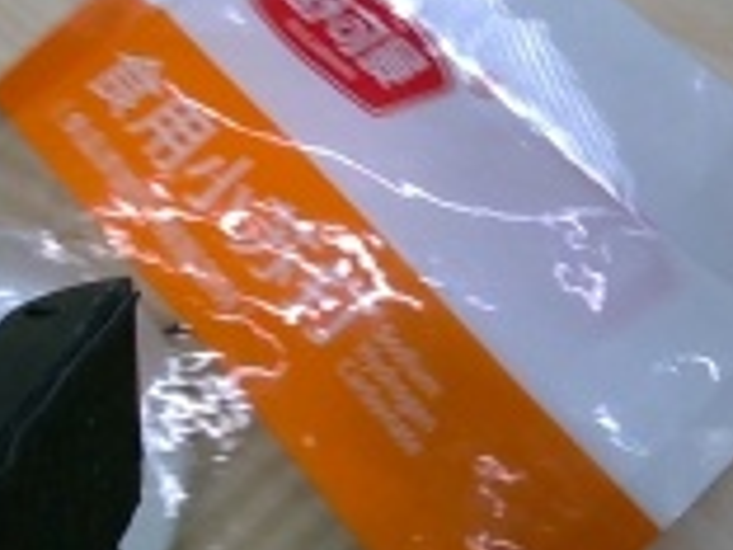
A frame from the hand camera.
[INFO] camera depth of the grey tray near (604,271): Grey tray not visible.
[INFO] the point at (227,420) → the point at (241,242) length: 3.2 cm.
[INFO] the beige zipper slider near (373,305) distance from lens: Not visible.
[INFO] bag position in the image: (368,317)
